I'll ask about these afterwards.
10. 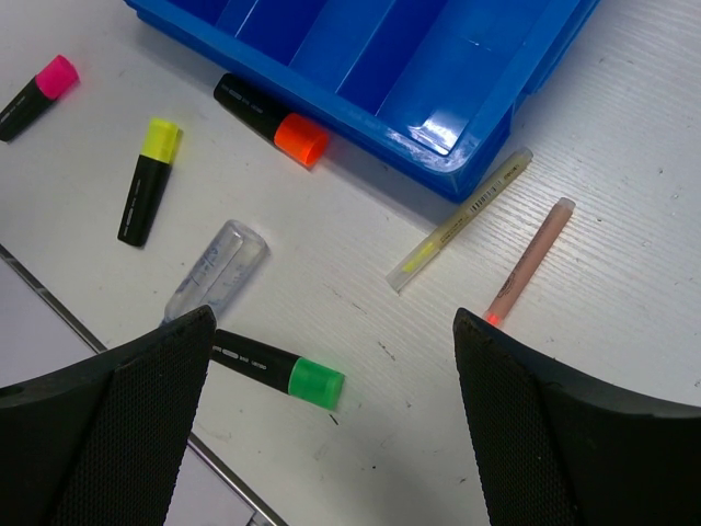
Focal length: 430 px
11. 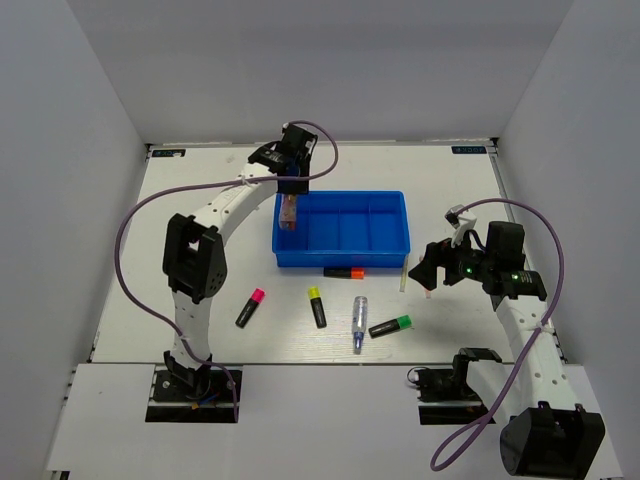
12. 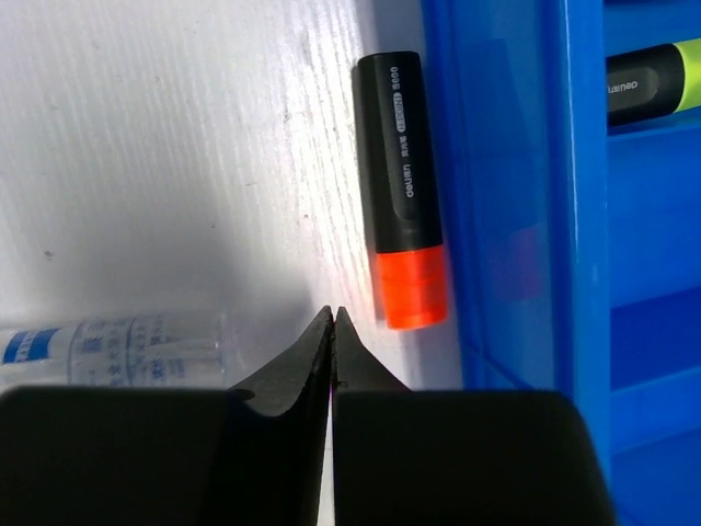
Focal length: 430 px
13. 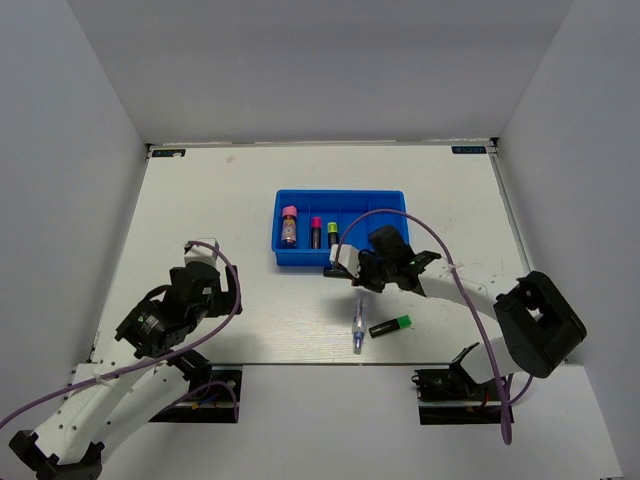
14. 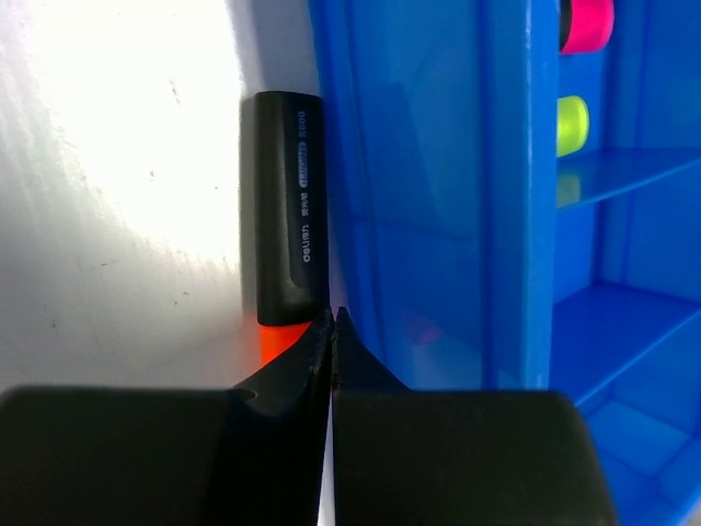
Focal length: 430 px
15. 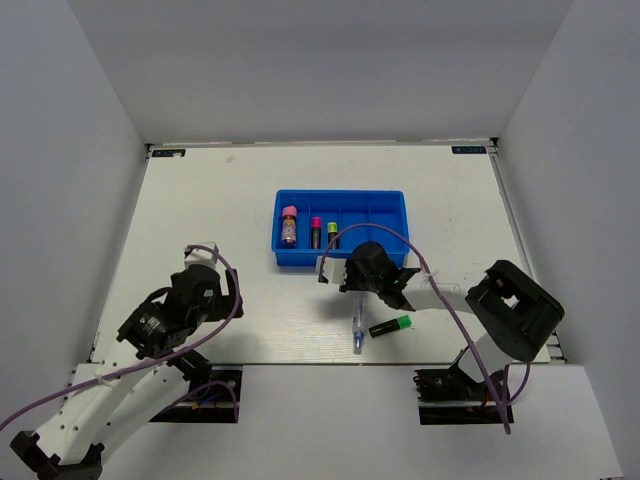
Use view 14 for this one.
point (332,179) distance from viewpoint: 6.0 inches
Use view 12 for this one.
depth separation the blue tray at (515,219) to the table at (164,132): 1.2 inches
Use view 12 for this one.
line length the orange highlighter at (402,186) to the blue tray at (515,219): 2.0 inches
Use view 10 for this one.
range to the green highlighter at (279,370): 11.5 inches
